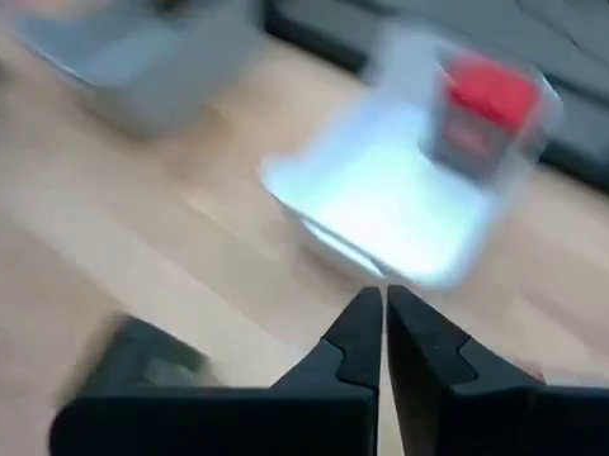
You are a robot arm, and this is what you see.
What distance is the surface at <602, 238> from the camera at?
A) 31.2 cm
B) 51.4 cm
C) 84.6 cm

A) 31.2 cm

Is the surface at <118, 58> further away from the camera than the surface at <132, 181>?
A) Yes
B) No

A) Yes

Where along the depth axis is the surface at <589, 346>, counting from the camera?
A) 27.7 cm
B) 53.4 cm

A) 27.7 cm

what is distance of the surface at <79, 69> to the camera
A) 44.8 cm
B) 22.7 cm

A) 44.8 cm

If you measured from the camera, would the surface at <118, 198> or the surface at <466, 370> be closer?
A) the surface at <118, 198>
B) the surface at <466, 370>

B) the surface at <466, 370>

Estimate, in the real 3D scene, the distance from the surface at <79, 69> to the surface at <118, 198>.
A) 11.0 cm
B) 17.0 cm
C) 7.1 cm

B) 17.0 cm

